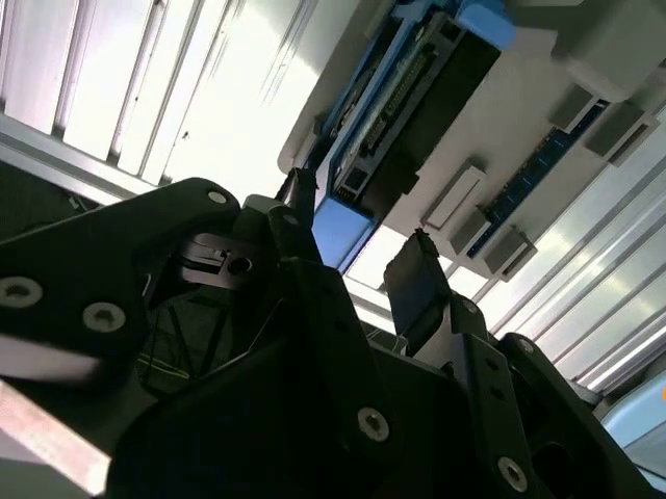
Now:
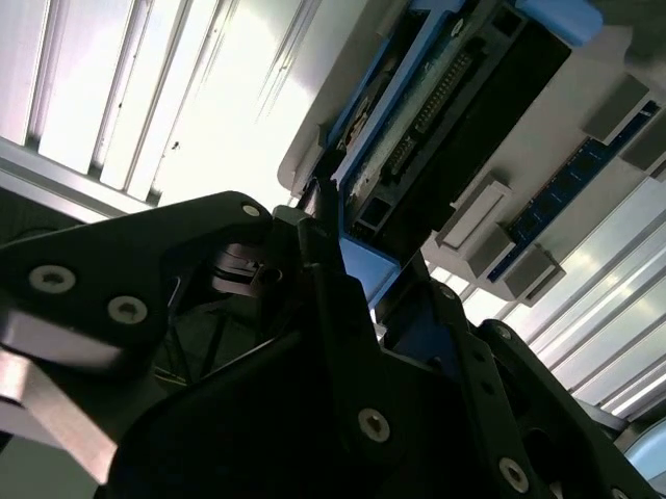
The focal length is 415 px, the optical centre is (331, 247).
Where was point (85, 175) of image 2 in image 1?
[105, 161]
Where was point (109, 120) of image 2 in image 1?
[126, 112]
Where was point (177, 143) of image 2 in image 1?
[187, 133]
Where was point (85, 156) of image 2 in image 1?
[105, 145]
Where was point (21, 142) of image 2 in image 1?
[48, 132]
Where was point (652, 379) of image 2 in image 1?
[623, 355]
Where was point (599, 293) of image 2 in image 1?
[572, 271]
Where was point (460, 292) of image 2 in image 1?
[446, 271]
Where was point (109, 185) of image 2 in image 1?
[126, 171]
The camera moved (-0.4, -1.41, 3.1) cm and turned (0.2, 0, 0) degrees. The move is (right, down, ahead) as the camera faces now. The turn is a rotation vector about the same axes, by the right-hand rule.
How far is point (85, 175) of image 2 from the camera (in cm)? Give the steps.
In image 1: (105, 161)
Lens distortion: small
With the camera's turn undone = (105, 161) rotated by (-0.2, 0, 0) degrees = (105, 163)
Parallax in x = 105 − 85 = 20 px
Pixels from centre = 105 − 331 = -226 px
Depth = (focal length × move right − pixels from centre × move ahead) ÷ parallax = (415 × (-0.4) − (-226) × 3.1) ÷ 20 = (-166 − (-700.6)) ÷ 20 = 534.6 ÷ 20 = 26.7 cm
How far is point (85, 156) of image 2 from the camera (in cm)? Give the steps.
In image 1: (105, 145)
Lens distortion: small
With the camera's turn undone = (105, 145) rotated by (-0.2, 0, 0) degrees = (105, 147)
Parallax in x = 105 − 85 = 20 px
Pixels from centre = 105 − 331 = -226 px
Depth = (focal length × move right − pixels from centre × move ahead) ÷ parallax = (415 × (-0.4) − (-226) × 3.1) ÷ 20 = (-166 − (-700.6)) ÷ 20 = 534.6 ÷ 20 = 26.7 cm
